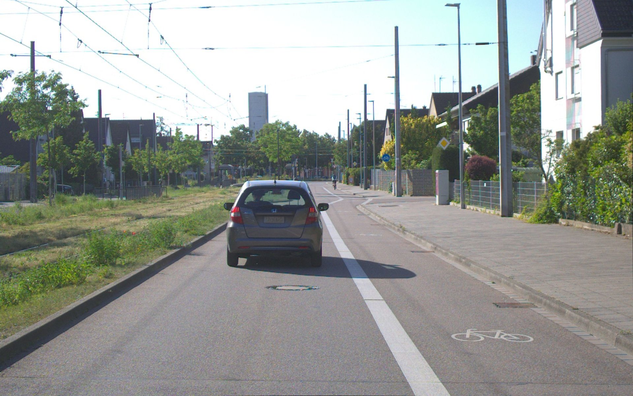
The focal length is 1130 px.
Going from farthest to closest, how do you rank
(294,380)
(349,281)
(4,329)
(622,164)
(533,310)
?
(622,164)
(349,281)
(533,310)
(4,329)
(294,380)

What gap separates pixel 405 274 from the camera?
61.6 feet

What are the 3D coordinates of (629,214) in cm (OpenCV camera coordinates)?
(724, 47, 2596)

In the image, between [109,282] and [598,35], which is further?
[598,35]

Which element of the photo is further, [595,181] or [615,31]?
[615,31]

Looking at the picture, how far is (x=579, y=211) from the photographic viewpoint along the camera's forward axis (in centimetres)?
3152

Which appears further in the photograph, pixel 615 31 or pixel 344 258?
pixel 615 31

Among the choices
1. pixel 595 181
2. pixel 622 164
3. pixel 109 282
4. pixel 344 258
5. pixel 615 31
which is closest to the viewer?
pixel 109 282

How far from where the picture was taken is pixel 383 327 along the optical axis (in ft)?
38.7

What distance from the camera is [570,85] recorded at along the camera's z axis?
53872 millimetres

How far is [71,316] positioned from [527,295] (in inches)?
253

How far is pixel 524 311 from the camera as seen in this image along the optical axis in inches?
534

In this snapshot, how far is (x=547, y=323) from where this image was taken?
12.3m

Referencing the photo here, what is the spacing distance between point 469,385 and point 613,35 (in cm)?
3945

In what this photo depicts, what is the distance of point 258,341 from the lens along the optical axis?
35.2 ft

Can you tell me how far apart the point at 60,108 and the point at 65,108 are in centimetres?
66

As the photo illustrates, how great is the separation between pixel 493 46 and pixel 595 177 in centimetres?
1022

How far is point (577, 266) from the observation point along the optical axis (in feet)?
59.8

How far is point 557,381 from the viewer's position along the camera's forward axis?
8.74 meters

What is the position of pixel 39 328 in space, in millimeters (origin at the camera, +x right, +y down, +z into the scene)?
(-2579, 1249, 10605)

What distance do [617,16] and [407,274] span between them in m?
30.9

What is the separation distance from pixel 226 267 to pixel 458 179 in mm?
35007

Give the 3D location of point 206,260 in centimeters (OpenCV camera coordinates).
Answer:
(-204, 125, 2136)
